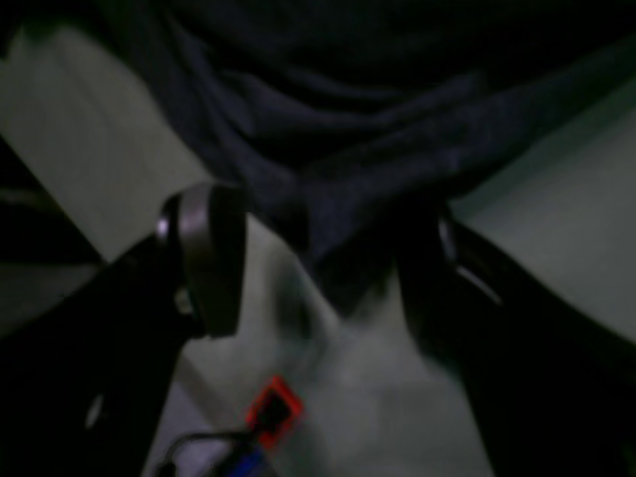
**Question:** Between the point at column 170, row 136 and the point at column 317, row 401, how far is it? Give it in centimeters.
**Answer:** Close to 13.8 centimeters.

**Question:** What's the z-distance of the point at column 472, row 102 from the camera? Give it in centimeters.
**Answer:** Estimated at 8.9 centimeters.

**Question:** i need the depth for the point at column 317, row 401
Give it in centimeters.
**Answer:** Close to 14.7 centimeters.

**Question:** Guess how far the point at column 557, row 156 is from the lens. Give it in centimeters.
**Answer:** It's roughly 9.6 centimeters from the lens.

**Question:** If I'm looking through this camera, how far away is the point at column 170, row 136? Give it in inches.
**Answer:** Roughly 6.9 inches.

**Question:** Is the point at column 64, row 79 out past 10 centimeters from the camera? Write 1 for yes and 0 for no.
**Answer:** 1

